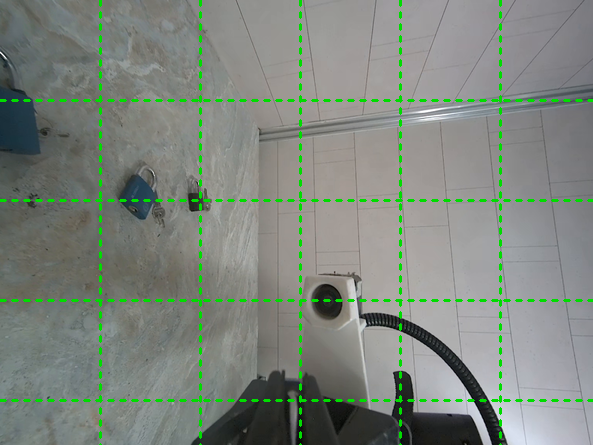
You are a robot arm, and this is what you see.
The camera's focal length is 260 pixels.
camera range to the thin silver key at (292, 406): 7.4 cm
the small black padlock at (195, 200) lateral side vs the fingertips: left
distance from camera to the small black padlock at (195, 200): 43.1 cm
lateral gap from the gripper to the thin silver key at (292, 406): right by 0.3 cm
